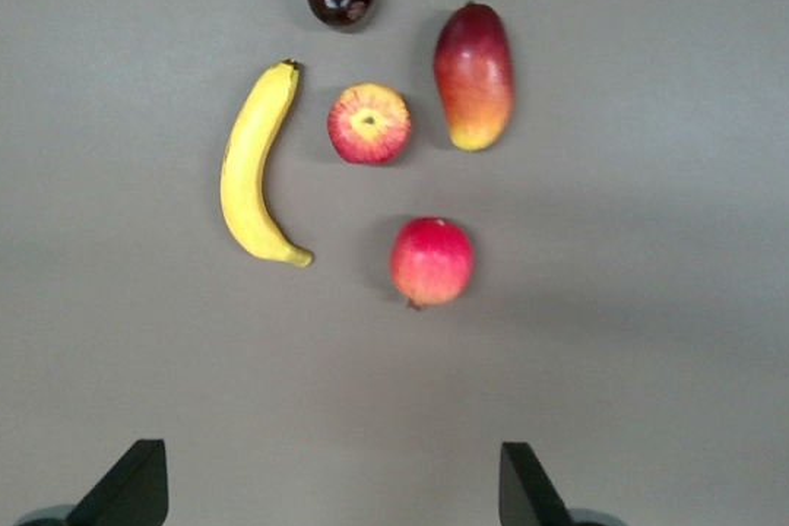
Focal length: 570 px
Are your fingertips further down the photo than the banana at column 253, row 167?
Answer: yes
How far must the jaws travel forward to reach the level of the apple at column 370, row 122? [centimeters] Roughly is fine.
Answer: approximately 33 centimeters
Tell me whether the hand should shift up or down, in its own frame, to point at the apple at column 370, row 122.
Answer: up
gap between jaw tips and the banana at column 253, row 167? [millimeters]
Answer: approximately 396 millimeters
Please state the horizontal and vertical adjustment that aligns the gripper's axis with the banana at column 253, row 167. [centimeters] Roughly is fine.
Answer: left 10 centimeters / up 11 centimeters
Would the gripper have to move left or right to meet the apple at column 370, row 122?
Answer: right
